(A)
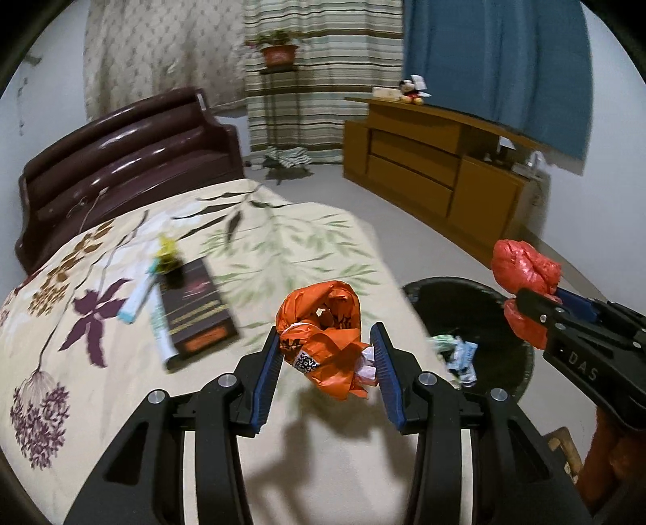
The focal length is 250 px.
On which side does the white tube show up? left
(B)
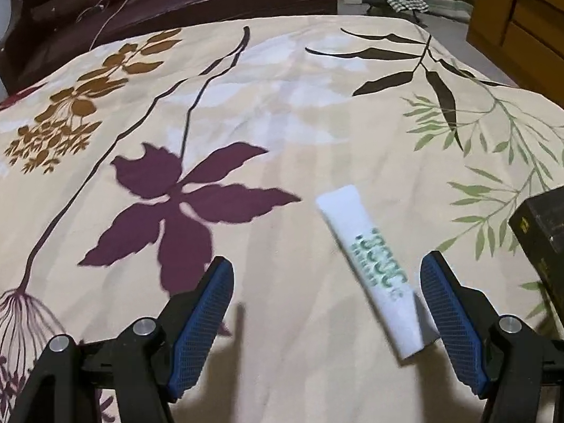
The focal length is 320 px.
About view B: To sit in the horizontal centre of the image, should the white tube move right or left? left
